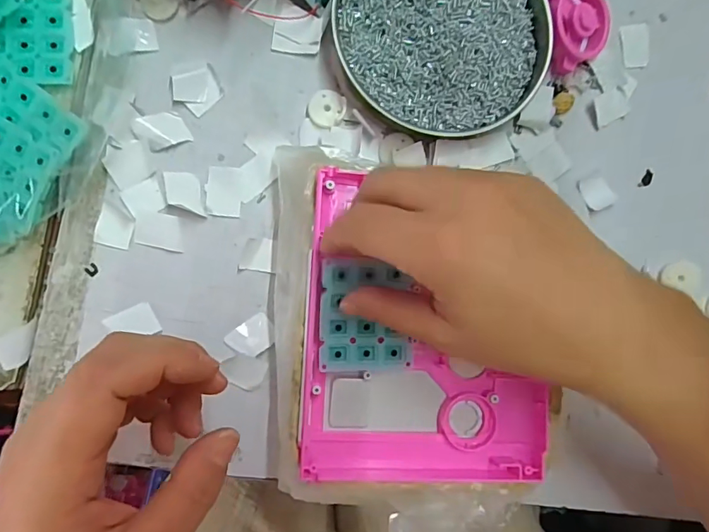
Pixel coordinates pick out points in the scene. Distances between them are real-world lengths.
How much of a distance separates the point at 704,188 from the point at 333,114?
268 mm

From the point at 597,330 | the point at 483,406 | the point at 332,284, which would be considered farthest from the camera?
the point at 483,406

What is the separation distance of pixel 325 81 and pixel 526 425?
0.242 metres

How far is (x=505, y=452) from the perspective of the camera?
0.263 metres

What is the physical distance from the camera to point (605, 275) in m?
0.178

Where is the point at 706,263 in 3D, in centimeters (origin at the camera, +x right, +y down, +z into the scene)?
(24.3, -0.2, 32.2)

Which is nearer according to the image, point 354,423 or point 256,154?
point 354,423

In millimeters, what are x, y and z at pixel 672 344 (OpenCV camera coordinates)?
(116, 29, 171)

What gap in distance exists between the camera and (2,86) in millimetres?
247

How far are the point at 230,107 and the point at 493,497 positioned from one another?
27.6 cm

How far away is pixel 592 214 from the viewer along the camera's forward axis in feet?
1.036

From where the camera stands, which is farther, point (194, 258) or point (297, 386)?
point (194, 258)

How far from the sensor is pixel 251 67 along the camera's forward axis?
0.957 ft

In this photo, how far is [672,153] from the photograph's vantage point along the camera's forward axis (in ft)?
1.079

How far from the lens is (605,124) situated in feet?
1.058

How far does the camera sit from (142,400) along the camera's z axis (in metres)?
0.219

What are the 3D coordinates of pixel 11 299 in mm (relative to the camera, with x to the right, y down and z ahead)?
(-188, 18, 256)

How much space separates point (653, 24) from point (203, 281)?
356mm

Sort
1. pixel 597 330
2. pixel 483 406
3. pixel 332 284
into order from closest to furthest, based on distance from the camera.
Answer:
pixel 597 330
pixel 332 284
pixel 483 406

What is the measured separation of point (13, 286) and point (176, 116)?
13.2cm

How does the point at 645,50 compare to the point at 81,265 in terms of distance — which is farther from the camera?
the point at 645,50

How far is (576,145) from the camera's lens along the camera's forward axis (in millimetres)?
319

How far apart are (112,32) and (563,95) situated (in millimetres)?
289
